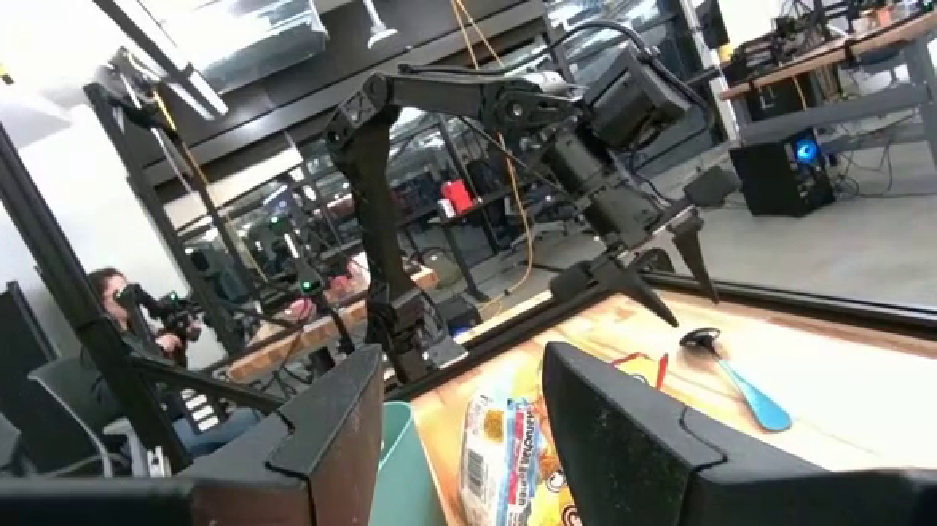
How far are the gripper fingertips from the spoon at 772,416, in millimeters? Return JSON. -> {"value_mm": 399}
